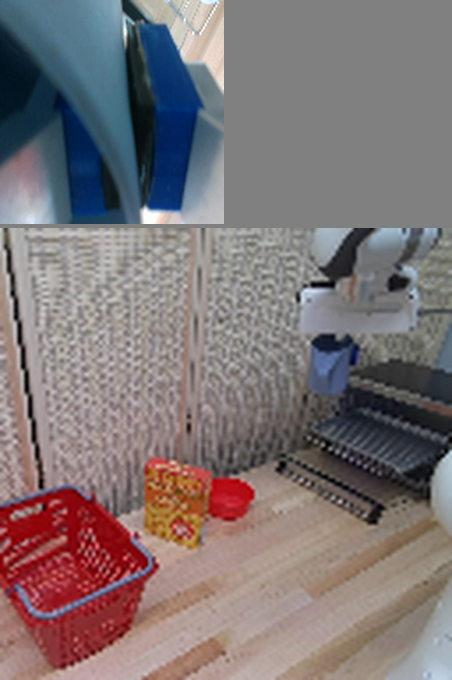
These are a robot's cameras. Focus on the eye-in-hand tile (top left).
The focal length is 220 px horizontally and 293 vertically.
Measure the straight-line distance from the surface at (x=216, y=11) to the surface at (x=184, y=23).
a: 4 cm b: 6 cm
b
the depth at the surface at (x=205, y=11)?
a: 149 cm b: 37 cm c: 301 cm d: 74 cm
b
What's the camera's distance to the surface at (x=216, y=11)?
a: 37 cm b: 77 cm
a
Where along the depth axis is the surface at (x=172, y=13), counting from the camera?
a: 36 cm b: 60 cm
a
please estimate depth for the surface at (x=160, y=9)
a: 36 cm b: 53 cm
a
depth check: the surface at (x=175, y=216) beyond the surface at (x=207, y=58)?
a: Yes b: No
a
